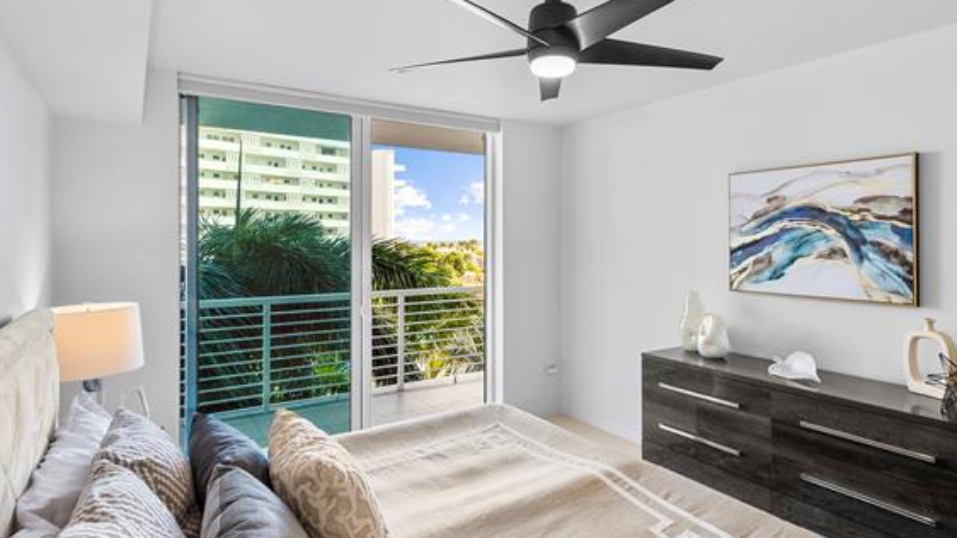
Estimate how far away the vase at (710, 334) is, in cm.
326.0
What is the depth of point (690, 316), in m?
3.341
